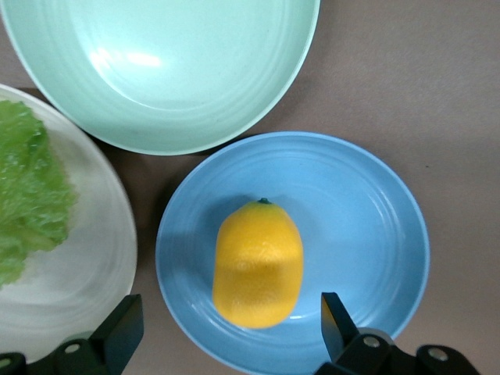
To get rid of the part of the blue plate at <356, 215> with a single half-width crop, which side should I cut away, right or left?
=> right
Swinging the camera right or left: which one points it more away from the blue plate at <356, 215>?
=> left
